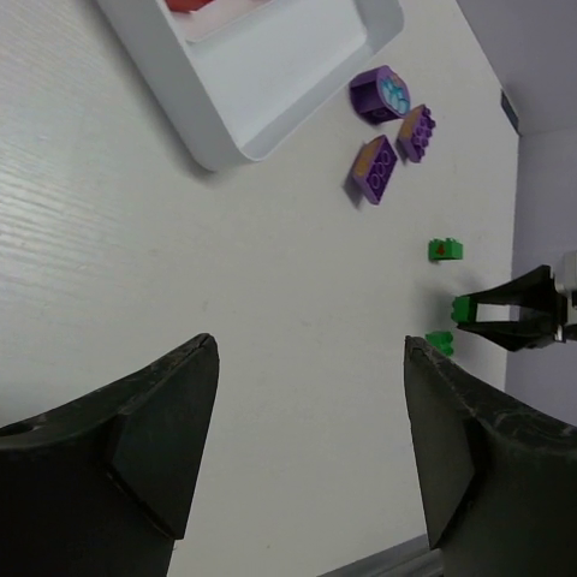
Query: With y measured upward from the image's bottom edge, is the y of the purple eight-stud brick seen at [416, 131] less than the y of the green lego seen at [448, 249]?
Result: no
Query: Seen from the wrist camera, if the arm fetches the purple lego seen at [372, 171] and brings it back to the gripper's starting point, is the trip out a move to the left?
Result: no
Query: If the purple eight-stud brick seen at [416, 131] were pushed to the right in the image, would it end up nearer the photo's centre?
Result: no
Query: Scanning this photo from top to bottom, which do you reach first, the purple eight-stud brick seen at [416, 131] or the green lego seen at [448, 249]?
Result: the purple eight-stud brick
